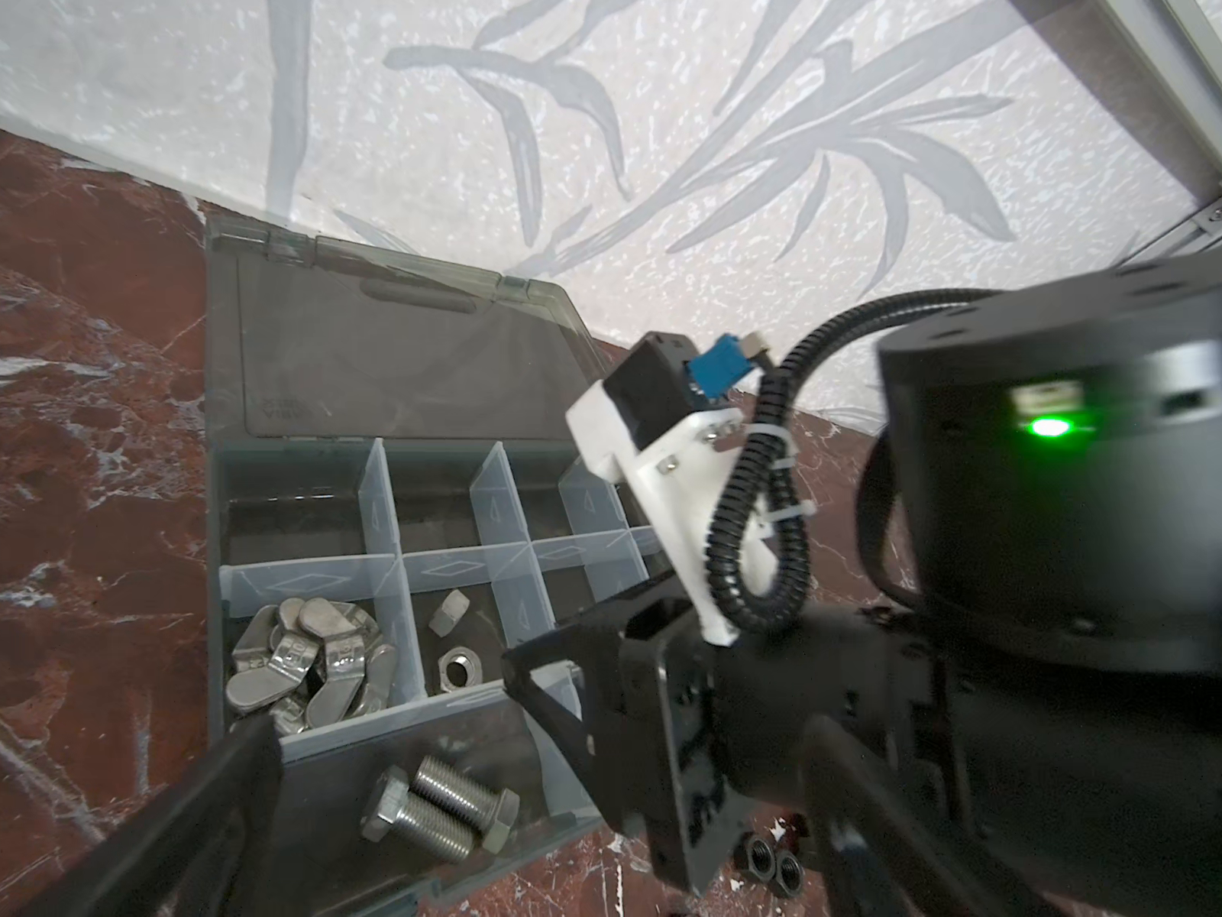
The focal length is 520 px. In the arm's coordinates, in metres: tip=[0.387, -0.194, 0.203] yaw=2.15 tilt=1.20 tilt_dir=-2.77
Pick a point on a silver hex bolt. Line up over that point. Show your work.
Silver hex bolt: at (443, 785)
Where the gripper would land: (338, 847)
Error right in the image ≈ 0.039 m
Error up in the image ≈ 0.022 m
Image right, in the arm's axes = (cos(yaw), sin(yaw)) = (cos(2.15), sin(2.15)) = (-0.547, 0.837)
Image up, in the arm's axes = (-sin(yaw), cos(yaw)) = (-0.837, -0.547)
Move = error right × image right + error up × image up = 0.039 × (-0.547, 0.837) + 0.022 × (-0.837, -0.547) = (-0.040, 0.021) m
Target = tip + move = (0.387, -0.194) + (-0.040, 0.021) = (0.347, -0.173) m
Distance to move = √((-0.040)² + 0.021²) = 0.045 m
Lined up to begin with (within 0.02 m)? 0.045 ≥ 0.02, so no
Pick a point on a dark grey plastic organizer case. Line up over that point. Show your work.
Dark grey plastic organizer case: at (397, 374)
Where the gripper would land: (338, 847)
Error right in the image ≈ -0.021 m, ignoring height (the point only appears right of the landing spot because of the viewpoint)
Error up in the image ≈ 0.264 m
Image right, in the arm's axes = (cos(yaw), sin(yaw)) = (cos(2.15), sin(2.15)) = (-0.547, 0.837)
Image up, in the arm's axes = (-sin(yaw), cos(yaw)) = (-0.837, -0.547)
Move = error right × image right + error up × image up = -0.021 × (-0.547, 0.837) + 0.264 × (-0.837, -0.547) = (-0.209, -0.162) m
Target = tip + move = (0.387, -0.194) + (-0.209, -0.162) = (0.178, -0.356) m
Distance to move = √((-0.209)² + (-0.162)²) = 0.264 m
Lined up to begin with (within 0.02 m)? 0.264 ≥ 0.02, so no
